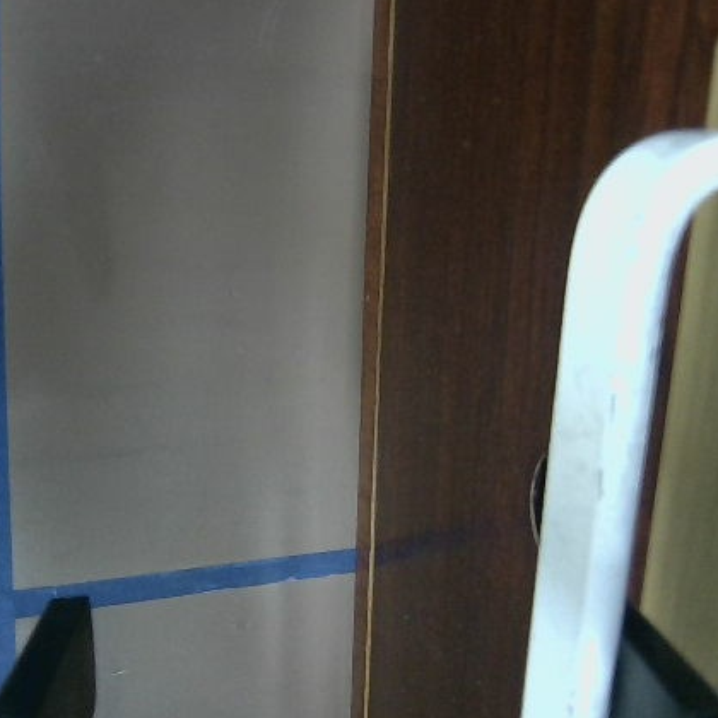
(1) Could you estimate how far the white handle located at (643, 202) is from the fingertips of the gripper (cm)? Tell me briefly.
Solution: Looks like 9.9 cm.
